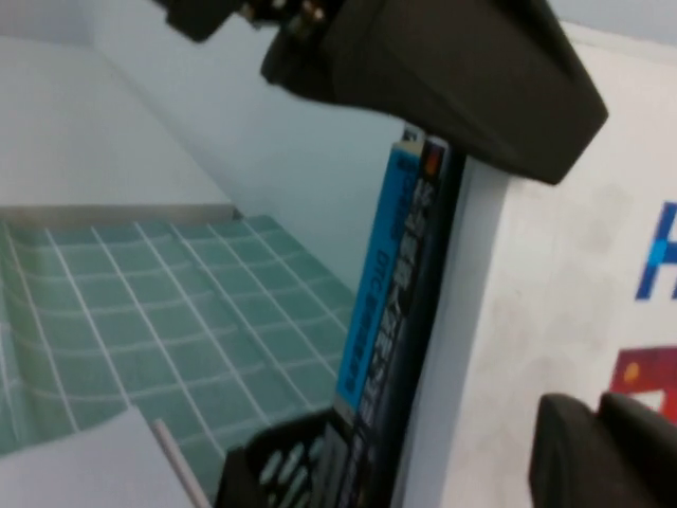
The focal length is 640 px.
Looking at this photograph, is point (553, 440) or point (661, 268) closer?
point (553, 440)

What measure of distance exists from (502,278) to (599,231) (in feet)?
0.124

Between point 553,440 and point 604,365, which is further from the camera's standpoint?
point 604,365

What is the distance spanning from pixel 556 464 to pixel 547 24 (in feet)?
0.322

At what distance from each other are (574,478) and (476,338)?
0.377 feet

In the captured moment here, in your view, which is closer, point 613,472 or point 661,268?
point 613,472

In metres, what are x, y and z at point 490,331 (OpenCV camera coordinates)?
(0.050, 0.022, 0.199)

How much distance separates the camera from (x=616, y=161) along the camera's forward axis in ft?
0.652

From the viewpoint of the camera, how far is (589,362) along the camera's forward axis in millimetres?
219

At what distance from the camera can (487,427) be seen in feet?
0.684

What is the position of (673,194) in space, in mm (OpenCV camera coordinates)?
(114, -22, 214)

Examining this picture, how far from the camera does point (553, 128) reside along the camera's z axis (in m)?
0.157

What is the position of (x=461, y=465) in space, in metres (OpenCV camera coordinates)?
(0.042, 0.066, 0.208)

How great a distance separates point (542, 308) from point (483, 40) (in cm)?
9.7

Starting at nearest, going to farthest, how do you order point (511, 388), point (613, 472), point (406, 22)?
point (613, 472) → point (406, 22) → point (511, 388)

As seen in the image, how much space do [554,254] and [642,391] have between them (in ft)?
0.232

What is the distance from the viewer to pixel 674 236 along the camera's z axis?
8.64 inches

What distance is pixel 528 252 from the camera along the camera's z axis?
19.7 cm

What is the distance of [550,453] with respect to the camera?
0.101 meters

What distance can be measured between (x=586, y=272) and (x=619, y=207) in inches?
0.90

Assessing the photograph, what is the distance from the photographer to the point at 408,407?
0.748 ft

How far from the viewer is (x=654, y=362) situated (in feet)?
0.756

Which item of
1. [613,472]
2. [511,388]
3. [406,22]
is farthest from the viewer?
[511,388]
